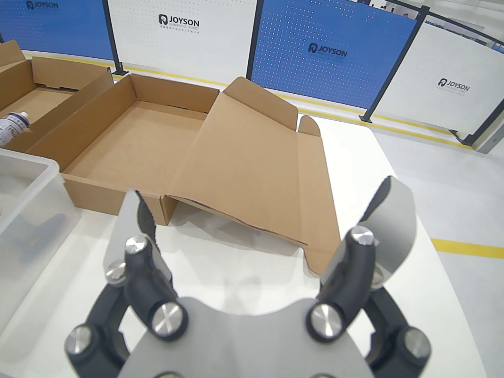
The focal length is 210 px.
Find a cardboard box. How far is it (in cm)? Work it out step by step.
Position in the image: (240, 163)
Edge pixels: (69, 117), (330, 189)
Size in pixels = sqrt((330 - 69)**2 + (189 - 117)**2) = 271 px
Real size ~ 48.3 cm
Depth = focal length * real size / size in pixels = 210 * 48.3 / 271 = 37.4 cm
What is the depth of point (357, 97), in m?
2.397
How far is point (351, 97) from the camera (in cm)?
239.8
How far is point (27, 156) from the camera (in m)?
0.228
